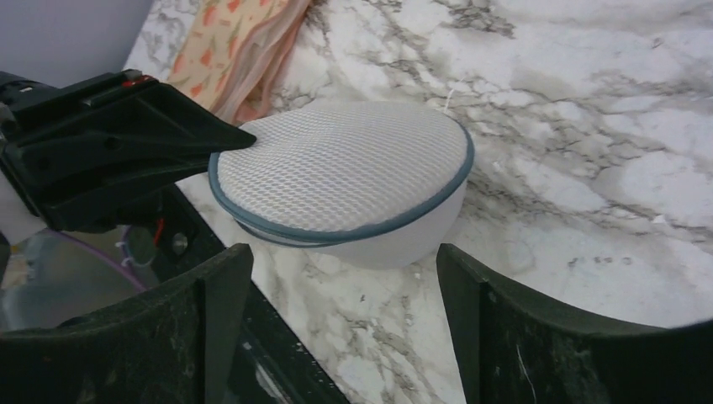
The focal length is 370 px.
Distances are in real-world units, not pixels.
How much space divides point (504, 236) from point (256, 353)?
0.318 metres

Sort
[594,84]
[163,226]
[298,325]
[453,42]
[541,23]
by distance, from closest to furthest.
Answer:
1. [594,84]
2. [541,23]
3. [453,42]
4. [298,325]
5. [163,226]

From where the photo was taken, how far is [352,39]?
1.325 ft

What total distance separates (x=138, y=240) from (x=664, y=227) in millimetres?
649

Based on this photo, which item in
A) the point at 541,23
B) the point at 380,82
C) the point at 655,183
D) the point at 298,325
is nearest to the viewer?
the point at 655,183

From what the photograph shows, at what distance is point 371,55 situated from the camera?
391 mm

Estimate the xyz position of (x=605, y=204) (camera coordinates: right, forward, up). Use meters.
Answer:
(0.192, 0.282, 0.000)

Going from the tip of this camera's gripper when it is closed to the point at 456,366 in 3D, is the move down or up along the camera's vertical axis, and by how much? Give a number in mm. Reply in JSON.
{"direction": "down", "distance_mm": 128}

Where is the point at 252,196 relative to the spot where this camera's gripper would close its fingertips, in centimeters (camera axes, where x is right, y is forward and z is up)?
(-4.9, 4.2, 2.3)

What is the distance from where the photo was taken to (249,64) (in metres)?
0.435

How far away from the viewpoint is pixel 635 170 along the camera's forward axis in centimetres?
27.4

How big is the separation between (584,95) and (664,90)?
51 millimetres

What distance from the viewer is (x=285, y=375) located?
0.419 metres

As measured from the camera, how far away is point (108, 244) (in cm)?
60.8

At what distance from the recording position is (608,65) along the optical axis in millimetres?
286

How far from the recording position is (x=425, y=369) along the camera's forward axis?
1.123ft

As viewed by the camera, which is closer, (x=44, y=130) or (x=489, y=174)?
(x=44, y=130)

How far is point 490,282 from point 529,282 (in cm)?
23.6

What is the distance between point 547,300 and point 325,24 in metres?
0.416

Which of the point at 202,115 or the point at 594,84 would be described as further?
the point at 594,84

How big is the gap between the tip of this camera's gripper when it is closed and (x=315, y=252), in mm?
267

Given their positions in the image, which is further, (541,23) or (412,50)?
(412,50)

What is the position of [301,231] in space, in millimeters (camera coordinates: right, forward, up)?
(-28, 174, -13)

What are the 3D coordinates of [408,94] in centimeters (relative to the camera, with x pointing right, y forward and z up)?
(4.9, 36.8, 11.1)

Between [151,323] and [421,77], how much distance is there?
34.0 centimetres

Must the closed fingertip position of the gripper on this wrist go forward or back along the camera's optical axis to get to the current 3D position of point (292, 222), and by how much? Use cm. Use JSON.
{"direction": "forward", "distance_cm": 2.9}

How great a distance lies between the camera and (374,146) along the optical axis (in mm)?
213
